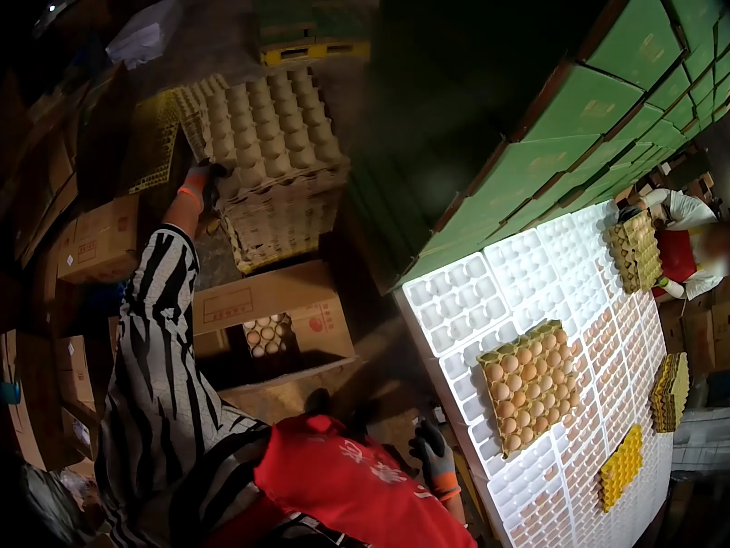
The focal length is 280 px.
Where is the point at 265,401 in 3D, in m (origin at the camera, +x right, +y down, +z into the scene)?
(-0.477, 0.601, 1.167)

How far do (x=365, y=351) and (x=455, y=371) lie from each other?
0.80m

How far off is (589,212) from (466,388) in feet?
2.99

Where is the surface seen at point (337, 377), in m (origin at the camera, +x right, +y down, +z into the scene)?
(-0.142, 0.520, 1.345)

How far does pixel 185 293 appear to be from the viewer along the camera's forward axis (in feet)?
1.05

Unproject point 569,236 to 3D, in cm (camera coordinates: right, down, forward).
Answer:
(71.7, -12.9, 78.6)

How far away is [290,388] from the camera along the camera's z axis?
1260 mm

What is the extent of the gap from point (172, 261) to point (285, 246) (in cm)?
54.9

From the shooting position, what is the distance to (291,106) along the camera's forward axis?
50.6 cm

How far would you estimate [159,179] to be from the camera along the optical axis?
1.29 metres

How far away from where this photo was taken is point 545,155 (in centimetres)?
21.9

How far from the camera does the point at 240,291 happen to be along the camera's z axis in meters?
0.74

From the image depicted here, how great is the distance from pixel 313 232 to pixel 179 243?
543mm

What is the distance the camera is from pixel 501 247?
0.71m

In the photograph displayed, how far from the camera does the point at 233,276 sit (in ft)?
4.69

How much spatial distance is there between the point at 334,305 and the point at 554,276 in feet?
2.21

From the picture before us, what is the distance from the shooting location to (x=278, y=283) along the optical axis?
0.76 metres
